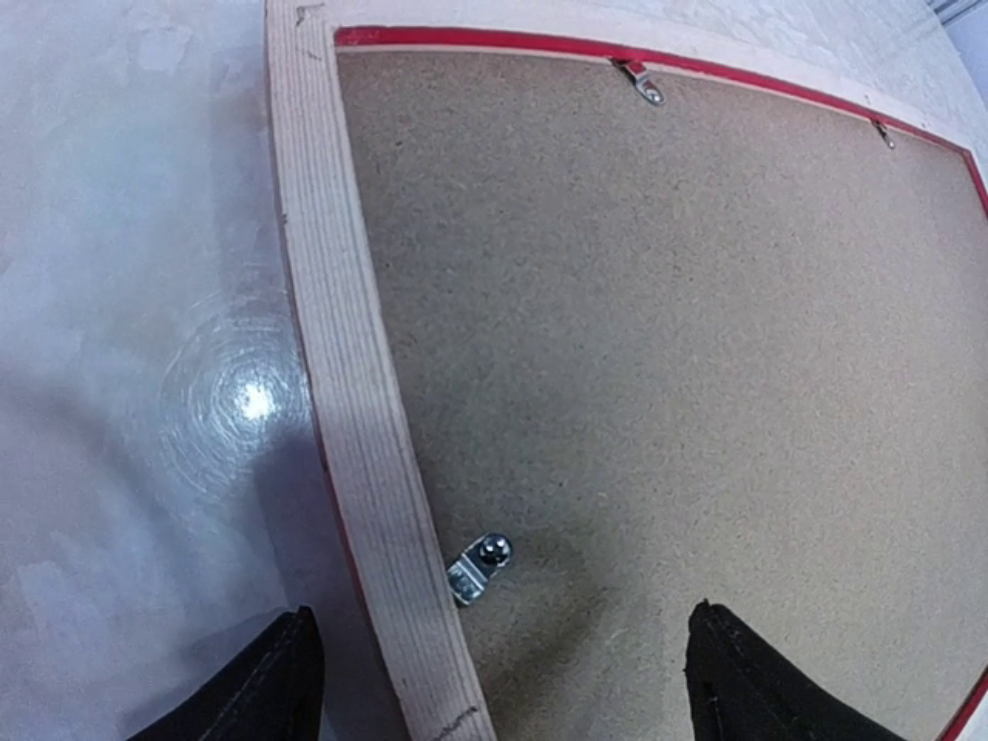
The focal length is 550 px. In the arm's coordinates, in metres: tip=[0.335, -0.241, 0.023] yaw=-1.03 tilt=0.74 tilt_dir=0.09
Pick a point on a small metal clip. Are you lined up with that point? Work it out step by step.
Small metal clip: pixel (480, 565)
Going straight down, the gripper lands at: (491, 634)
Offset right in the image ≈ -0.003 m
Offset up in the image ≈ 0.015 m
Image right, in the arm's axes = (cos(yaw), sin(yaw)) = (cos(-1.03), sin(-1.03)) = (0.515, -0.857)
Image up, in the arm's axes = (-sin(yaw), cos(yaw)) = (0.857, 0.515)
Move = offset right × image right + offset up × image up = -0.003 × (0.515, -0.857) + 0.015 × (0.857, 0.515) = (0.011, 0.010) m
New position = tip + move = (0.335, -0.241) + (0.011, 0.010) = (0.346, -0.231) m
Distance to move = √(0.011² + 0.010²) = 0.015 m
Lined up (within 0.02 m)? 0.015 < 0.02, so yes
